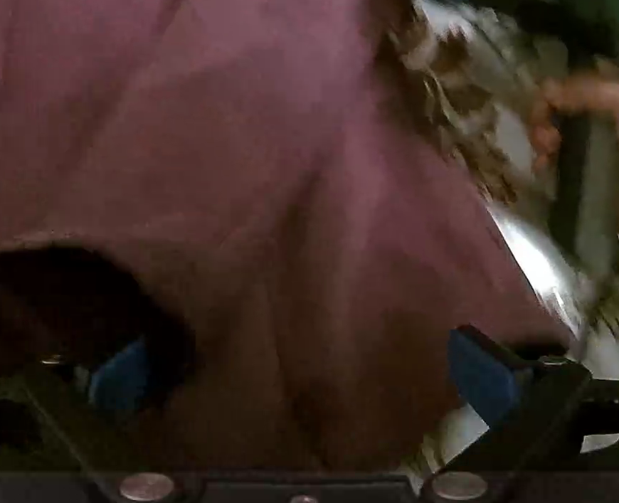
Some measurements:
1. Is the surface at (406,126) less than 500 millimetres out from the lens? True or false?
true
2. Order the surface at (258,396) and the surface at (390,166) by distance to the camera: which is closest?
surface at (258,396)
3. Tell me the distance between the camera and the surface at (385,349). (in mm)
198
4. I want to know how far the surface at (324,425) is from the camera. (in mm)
185
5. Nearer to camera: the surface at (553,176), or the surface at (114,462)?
surface at (114,462)
